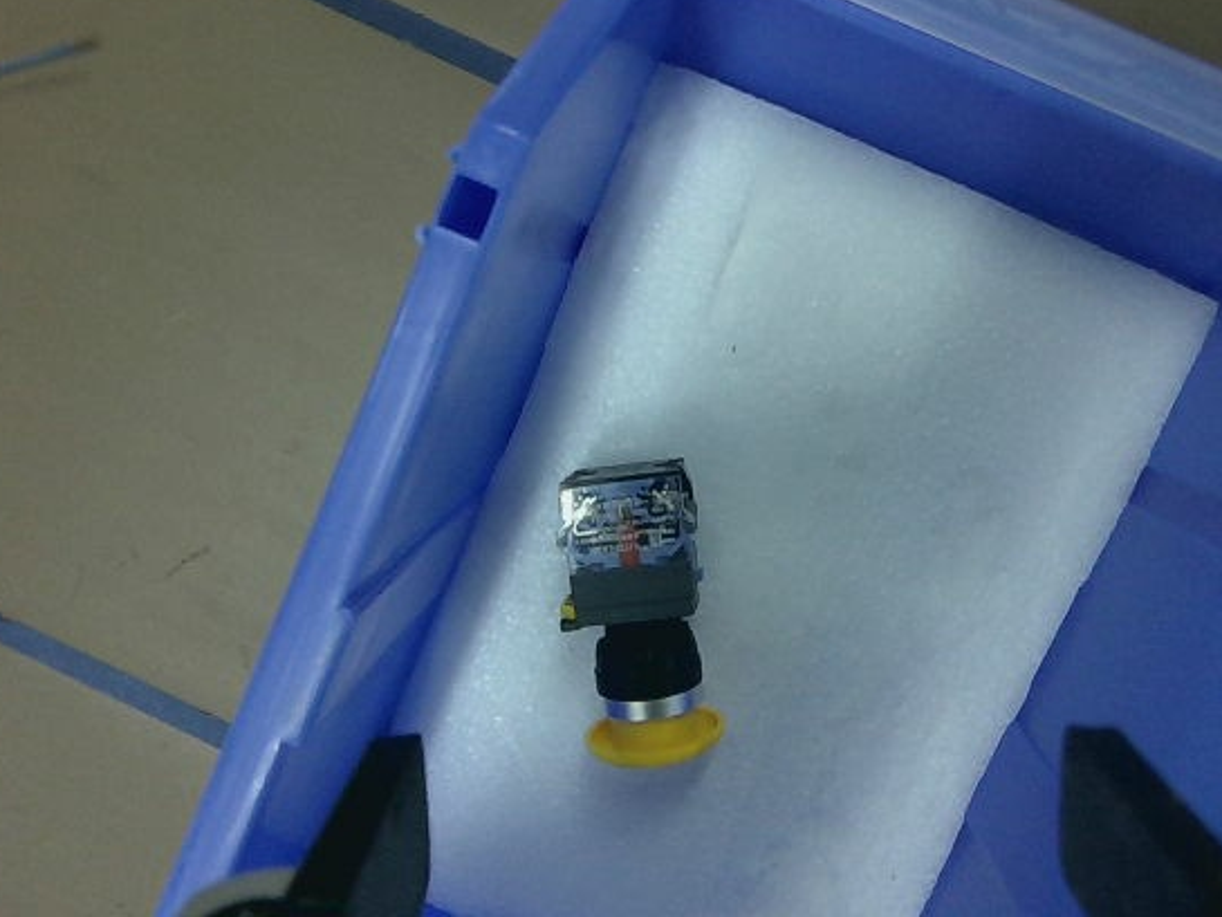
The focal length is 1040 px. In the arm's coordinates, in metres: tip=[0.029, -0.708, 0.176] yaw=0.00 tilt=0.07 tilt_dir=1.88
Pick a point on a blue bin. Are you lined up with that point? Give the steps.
Blue bin: pixel (1214, 635)
Going straight down, the gripper lands at: (711, 556)
Error right in the picture ≈ 0.112 m
Error up in the picture ≈ -0.005 m
Picture right, in the arm's axes = (cos(yaw), sin(yaw)) = (cos(0.00), sin(0.00)) = (1.000, 0.000)
Picture up, in the arm's axes = (-sin(yaw), cos(yaw)) = (0.000, 1.000)
Move = error right × picture right + error up × picture up = 0.112 × (1.000, 0.000) + (-0.005) × (0.000, 1.000) = (0.112, -0.005) m
Goal = tip + move = (0.029, -0.708) + (0.112, -0.005) = (0.141, -0.713) m
Length of the move = √(0.112² + (-0.005)²) = 0.112 m
Lined up (within 0.02 m)? 0.112 ≥ 0.02, so no
